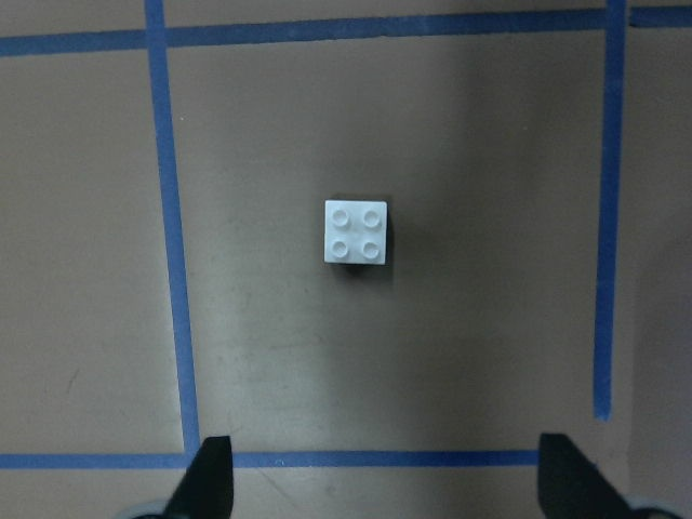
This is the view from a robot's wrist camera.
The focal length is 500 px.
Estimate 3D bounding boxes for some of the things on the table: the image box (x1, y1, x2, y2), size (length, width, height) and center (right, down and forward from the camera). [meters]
white toy brick: [324, 200, 387, 265], [0.034, 0.033, 0.018], [0.006, -0.016, 0.282] m

